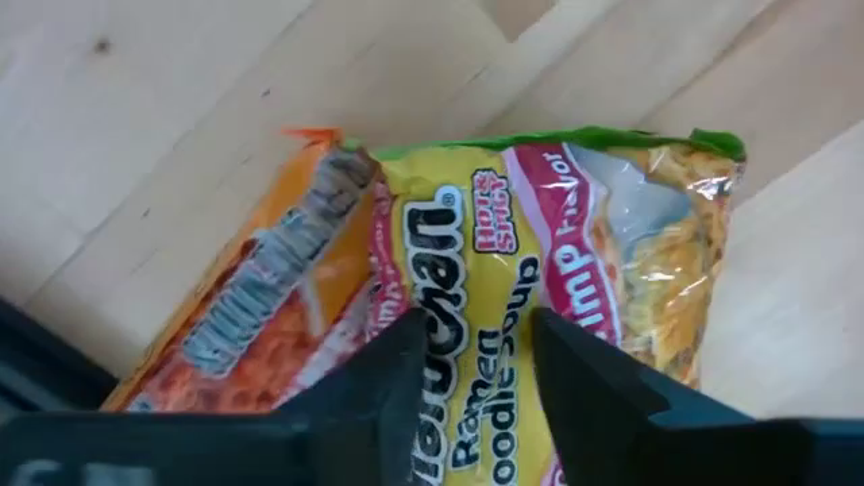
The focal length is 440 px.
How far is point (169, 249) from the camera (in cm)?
14.0
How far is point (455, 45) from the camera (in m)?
0.12
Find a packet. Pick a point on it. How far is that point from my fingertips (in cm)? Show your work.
Where the fingertips would meet: at (476, 324), depth ≈ 11.0 cm
Packet: at (562, 220), depth ≈ 9.7 cm
Forward = object depth − fingertip depth = 9.7 − 11.0 = -1.3 cm
Right of the fingertips ≈ 1.8 cm
Down from the fingertips ≈ -2.5 cm
Distance = √(forward² + right² + down²) = √((-1.3)² + 1.8² + (-2.5)²) = 3.3 cm
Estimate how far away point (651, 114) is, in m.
0.13
